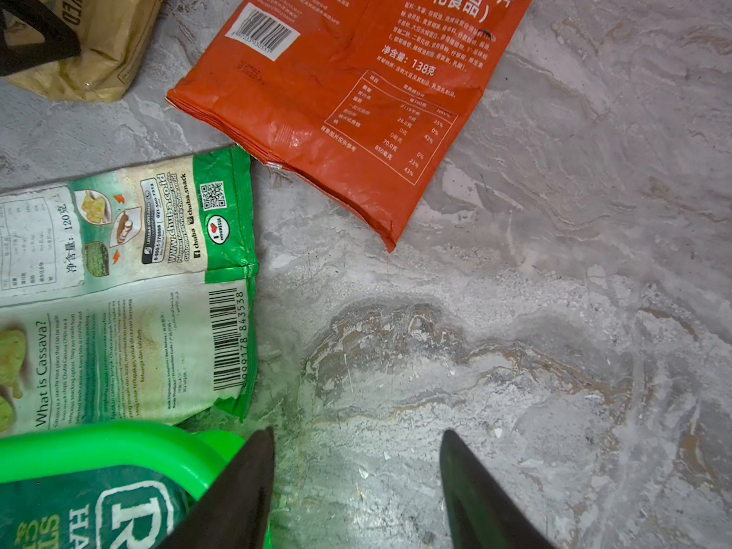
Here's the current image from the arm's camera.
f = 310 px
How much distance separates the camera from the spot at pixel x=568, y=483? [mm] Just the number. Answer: 210
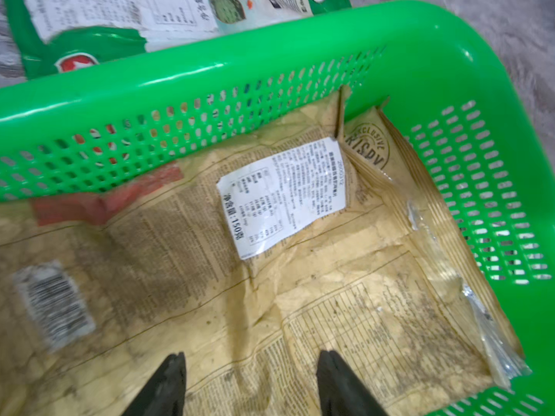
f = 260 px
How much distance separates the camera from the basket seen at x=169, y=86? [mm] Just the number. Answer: 112
